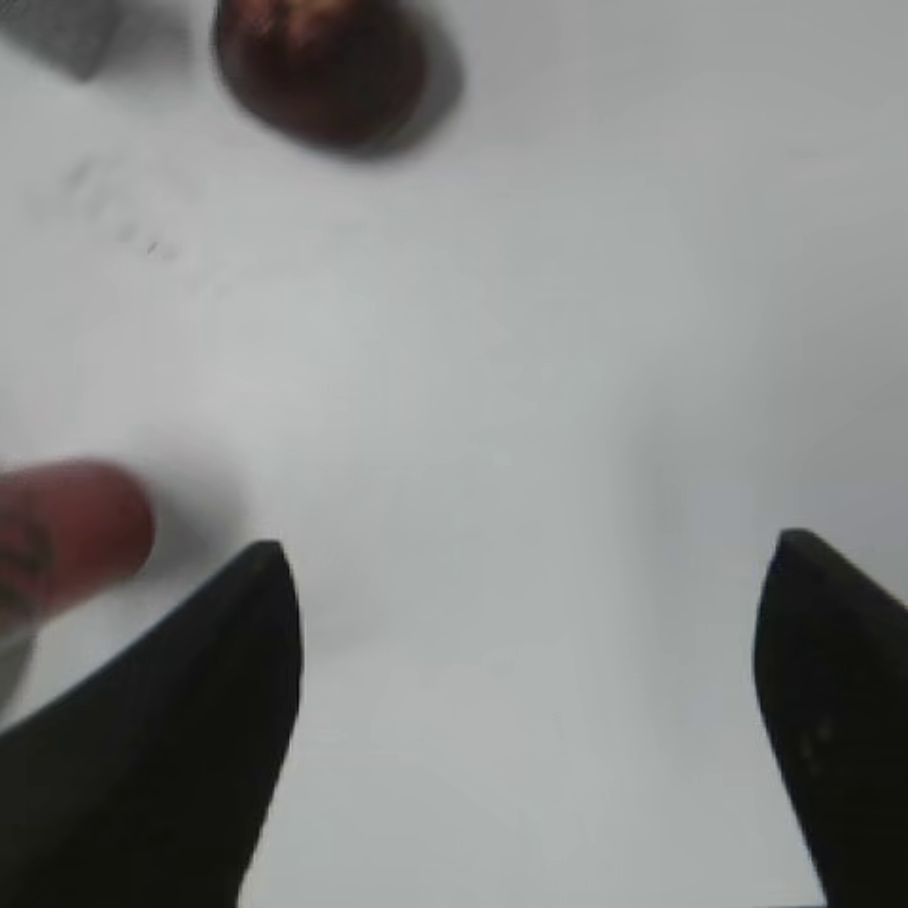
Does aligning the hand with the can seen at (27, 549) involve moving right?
no
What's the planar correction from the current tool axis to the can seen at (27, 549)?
left: 15.4 cm / down: 8.2 cm
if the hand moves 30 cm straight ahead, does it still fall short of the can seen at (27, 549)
no
